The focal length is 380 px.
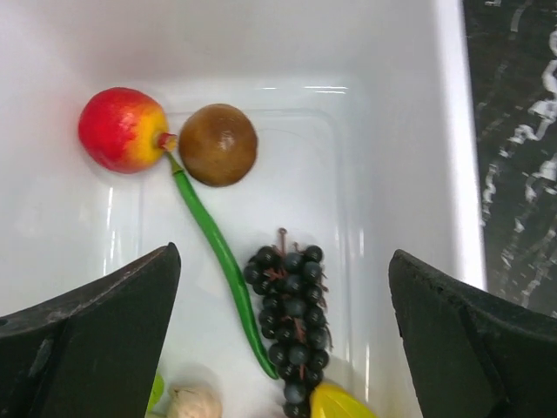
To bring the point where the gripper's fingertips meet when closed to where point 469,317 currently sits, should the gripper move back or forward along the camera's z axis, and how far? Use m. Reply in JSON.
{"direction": "back", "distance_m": 0.065}

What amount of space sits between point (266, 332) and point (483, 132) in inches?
10.93

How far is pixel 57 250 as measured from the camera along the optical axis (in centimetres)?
29.8

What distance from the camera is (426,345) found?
0.11 m

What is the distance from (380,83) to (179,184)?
20.2cm

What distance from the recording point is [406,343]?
13.0 cm

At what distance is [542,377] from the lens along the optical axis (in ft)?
0.20

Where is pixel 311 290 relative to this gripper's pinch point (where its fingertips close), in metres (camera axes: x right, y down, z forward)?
(0.026, 0.048, 0.163)

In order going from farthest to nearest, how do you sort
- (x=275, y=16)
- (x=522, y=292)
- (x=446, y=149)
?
(x=522, y=292) > (x=275, y=16) > (x=446, y=149)

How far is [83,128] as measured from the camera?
0.31 m

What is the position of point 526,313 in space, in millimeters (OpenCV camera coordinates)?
(57, 24, 84)

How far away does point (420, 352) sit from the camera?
116 millimetres

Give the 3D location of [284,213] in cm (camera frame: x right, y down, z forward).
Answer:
(0.6, 0.5, 35.5)

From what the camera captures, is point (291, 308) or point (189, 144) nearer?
point (291, 308)

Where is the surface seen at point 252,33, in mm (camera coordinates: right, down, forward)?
(-20, -138, 296)

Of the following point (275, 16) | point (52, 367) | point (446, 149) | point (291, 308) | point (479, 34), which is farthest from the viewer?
point (479, 34)

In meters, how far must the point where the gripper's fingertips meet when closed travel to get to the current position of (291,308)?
0.17

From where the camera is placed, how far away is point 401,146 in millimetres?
285

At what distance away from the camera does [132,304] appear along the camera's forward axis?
0.11 meters

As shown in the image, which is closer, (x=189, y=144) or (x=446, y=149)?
(x=446, y=149)

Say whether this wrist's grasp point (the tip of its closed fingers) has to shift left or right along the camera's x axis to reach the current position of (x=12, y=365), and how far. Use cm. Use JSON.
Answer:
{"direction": "left", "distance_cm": 4.7}

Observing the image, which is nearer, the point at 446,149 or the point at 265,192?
the point at 446,149

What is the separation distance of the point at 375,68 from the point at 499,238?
0.20m

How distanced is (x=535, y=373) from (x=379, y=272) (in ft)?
0.91

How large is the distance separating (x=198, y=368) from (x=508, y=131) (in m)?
0.37

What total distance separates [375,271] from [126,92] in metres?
0.26

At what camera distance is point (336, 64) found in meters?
0.34
